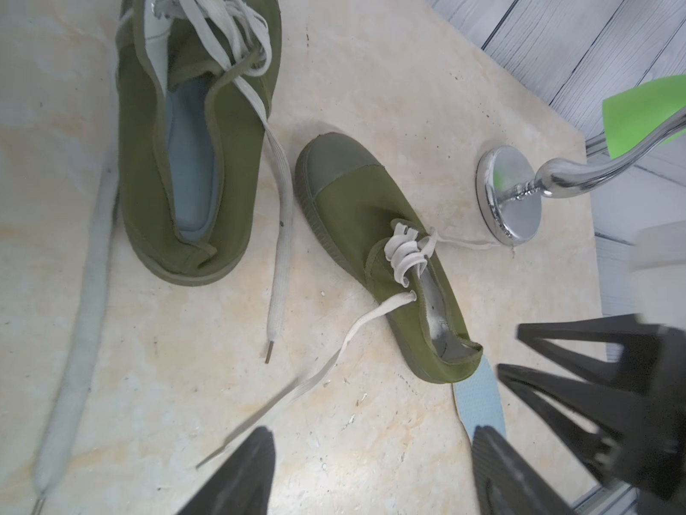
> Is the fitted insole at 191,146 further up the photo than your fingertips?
yes
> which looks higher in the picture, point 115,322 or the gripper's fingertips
point 115,322
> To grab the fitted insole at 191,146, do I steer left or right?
left
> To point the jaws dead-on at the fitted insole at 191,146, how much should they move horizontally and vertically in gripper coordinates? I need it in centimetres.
left: 10.7 and up: 7.2
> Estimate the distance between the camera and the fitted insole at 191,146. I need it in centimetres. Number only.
17.8
